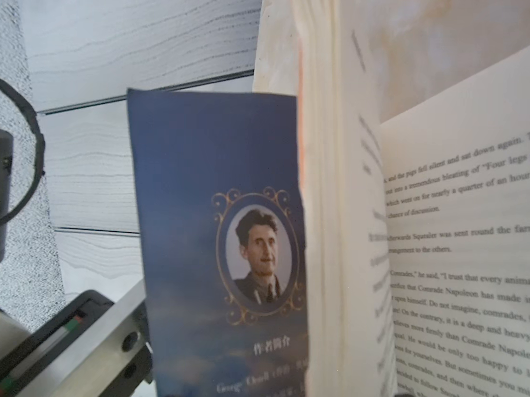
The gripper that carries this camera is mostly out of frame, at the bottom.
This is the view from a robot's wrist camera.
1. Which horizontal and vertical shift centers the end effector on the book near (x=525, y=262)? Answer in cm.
Move 8.7 cm right and 2.0 cm up to align with the book near (x=525, y=262).
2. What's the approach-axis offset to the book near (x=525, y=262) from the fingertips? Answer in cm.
3.6 cm along the approach axis.
